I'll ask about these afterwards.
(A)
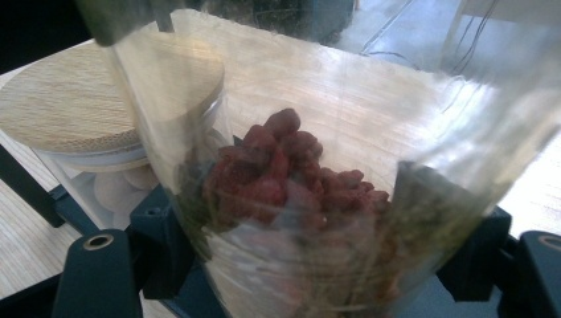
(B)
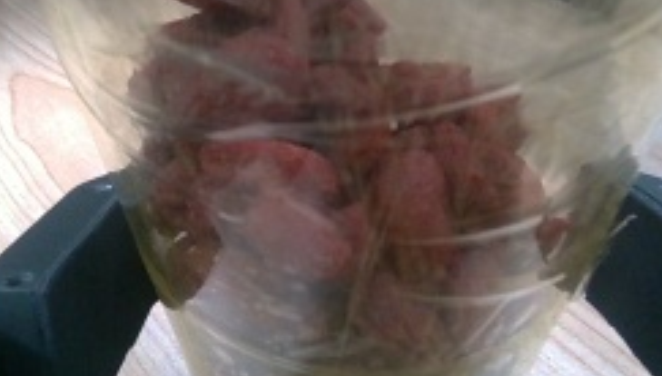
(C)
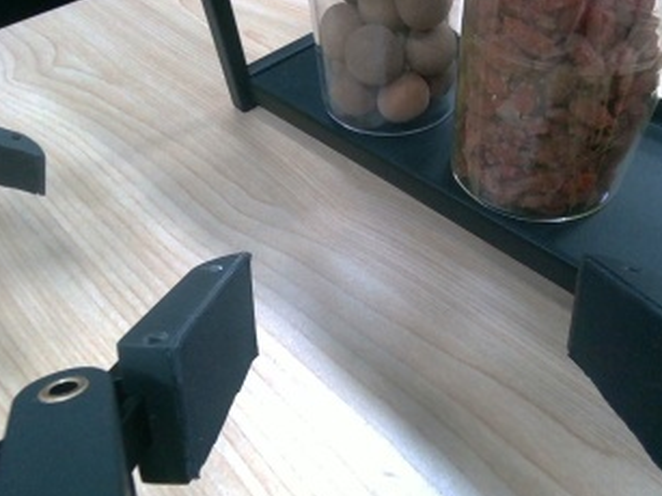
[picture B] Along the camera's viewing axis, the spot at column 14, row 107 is 20.4 cm out.
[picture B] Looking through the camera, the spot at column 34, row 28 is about 23.9 cm away.
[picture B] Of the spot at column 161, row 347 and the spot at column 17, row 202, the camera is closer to the spot at column 161, row 347.
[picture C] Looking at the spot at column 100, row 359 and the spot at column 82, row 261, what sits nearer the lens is the spot at column 100, row 359.
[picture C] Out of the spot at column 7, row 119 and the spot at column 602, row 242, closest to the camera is the spot at column 602, row 242.
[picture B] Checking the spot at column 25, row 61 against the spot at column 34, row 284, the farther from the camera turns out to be the spot at column 25, row 61.
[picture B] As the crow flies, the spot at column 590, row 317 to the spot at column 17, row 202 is 16.0 cm.
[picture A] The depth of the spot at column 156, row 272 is 7.0 cm.
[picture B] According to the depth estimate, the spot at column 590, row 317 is 14.6 cm from the camera.
